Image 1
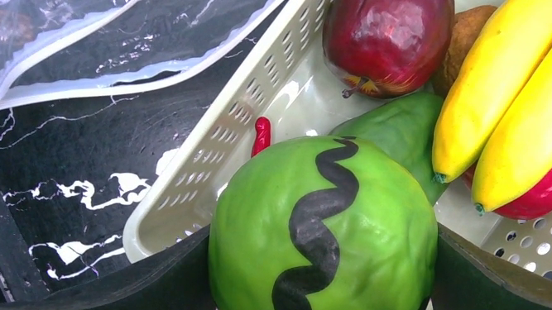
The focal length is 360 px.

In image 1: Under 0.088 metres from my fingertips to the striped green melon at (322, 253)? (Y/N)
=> Y
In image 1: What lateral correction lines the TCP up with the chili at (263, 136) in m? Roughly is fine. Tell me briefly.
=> About 0.04 metres left, I think.
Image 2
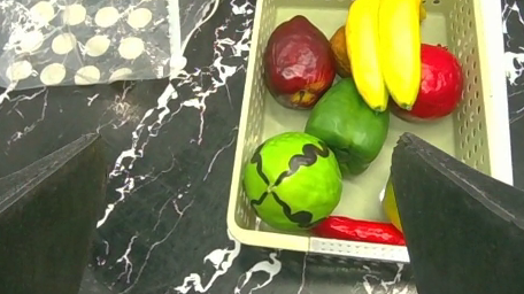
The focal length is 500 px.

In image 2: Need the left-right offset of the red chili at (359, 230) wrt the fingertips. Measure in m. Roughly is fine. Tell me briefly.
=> That's 0.10 metres right.
